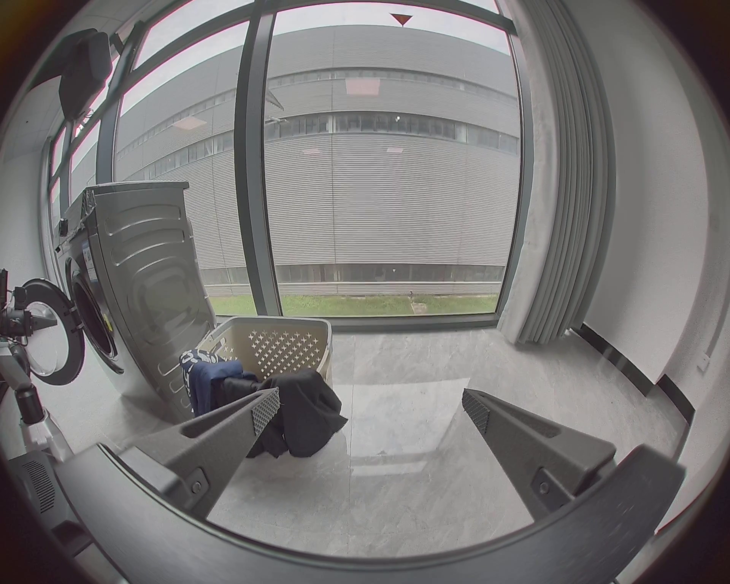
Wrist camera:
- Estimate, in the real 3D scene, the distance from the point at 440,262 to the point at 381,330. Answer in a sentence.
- The segment joining the point at 440,262 and the point at 381,330 has a length of 0.516 m.
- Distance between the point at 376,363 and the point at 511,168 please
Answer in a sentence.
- The point at 511,168 lies at a distance from the point at 376,363 of about 1.286 m.
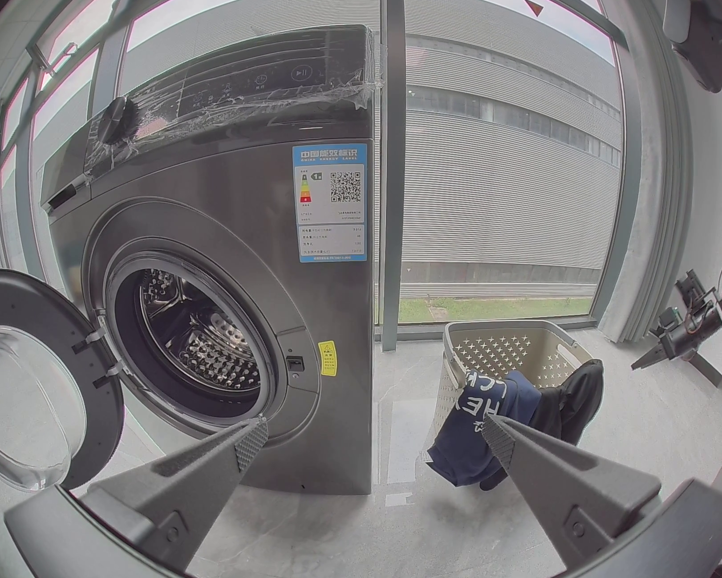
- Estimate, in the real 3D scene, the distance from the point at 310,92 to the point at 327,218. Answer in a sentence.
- The segment joining the point at 310,92 and the point at 327,218 has a length of 0.116 m.
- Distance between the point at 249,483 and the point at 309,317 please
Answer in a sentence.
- The point at 309,317 lies at a distance from the point at 249,483 of about 0.580 m.
